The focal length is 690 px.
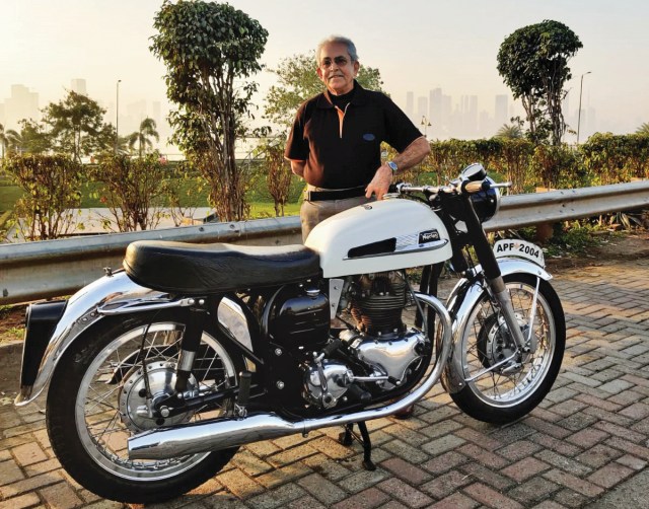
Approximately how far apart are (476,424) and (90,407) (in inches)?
84.1

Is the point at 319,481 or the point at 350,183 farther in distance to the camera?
the point at 350,183

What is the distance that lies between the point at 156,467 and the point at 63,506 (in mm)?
442

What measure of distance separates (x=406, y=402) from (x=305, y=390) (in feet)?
1.72

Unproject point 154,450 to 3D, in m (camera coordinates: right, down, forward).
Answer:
(-0.71, 0.82, 2.91)

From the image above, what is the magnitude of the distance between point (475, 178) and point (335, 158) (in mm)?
944

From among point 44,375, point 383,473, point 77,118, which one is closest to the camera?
point 44,375

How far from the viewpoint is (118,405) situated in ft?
10.0

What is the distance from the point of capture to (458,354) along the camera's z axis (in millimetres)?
3699

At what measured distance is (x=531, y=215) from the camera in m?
7.95

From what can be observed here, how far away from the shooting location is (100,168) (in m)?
6.92

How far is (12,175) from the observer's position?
652 cm

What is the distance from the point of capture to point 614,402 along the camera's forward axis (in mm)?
4258

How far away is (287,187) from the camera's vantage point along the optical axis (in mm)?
8852

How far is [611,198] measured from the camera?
912cm

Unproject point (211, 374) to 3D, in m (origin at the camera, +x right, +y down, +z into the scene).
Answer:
(-0.52, 0.55, 3.19)

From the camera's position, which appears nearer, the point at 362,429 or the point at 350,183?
the point at 362,429

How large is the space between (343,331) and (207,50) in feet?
19.6

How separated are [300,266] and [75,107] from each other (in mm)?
70555

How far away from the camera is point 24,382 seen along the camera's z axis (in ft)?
9.46

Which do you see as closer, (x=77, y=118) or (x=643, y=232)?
(x=643, y=232)

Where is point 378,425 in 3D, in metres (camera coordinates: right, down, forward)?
(0.31, 0.98, 3.97)

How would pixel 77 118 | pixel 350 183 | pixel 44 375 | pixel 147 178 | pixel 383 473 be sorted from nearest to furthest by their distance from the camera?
pixel 44 375, pixel 383 473, pixel 350 183, pixel 147 178, pixel 77 118
